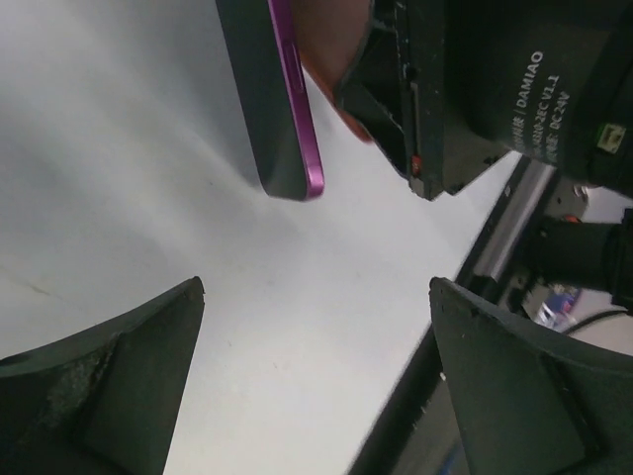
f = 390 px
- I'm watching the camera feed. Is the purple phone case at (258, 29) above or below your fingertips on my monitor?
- Above
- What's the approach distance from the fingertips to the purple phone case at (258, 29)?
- 93 mm
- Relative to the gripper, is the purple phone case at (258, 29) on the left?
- Yes
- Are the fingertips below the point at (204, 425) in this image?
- No
